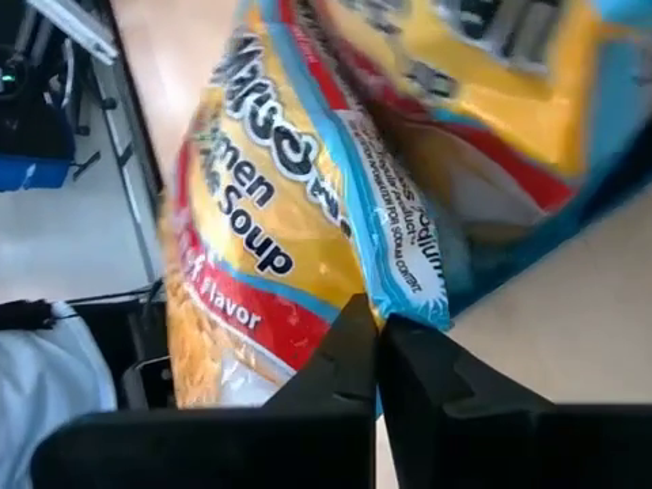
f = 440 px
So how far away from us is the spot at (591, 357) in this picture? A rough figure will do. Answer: 16 centimetres
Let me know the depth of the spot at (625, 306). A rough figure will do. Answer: 15 centimetres
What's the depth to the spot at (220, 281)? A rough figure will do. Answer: 12 centimetres
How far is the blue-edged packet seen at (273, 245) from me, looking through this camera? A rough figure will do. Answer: 11 centimetres
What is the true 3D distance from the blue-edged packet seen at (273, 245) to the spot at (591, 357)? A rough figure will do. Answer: 13 centimetres
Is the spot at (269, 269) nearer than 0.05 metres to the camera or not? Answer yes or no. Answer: no
